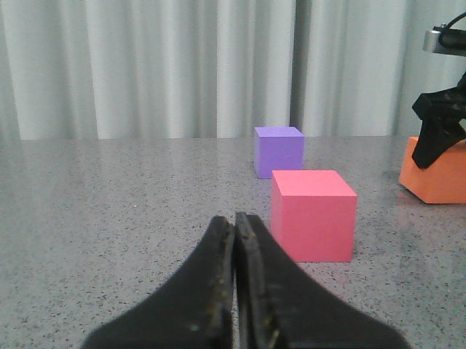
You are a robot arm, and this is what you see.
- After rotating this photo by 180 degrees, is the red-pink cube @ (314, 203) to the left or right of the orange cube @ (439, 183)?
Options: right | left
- right
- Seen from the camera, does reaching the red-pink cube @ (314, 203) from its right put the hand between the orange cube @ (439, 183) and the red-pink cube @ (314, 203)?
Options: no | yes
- yes
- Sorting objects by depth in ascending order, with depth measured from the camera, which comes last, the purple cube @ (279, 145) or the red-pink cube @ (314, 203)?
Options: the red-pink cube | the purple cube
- the purple cube
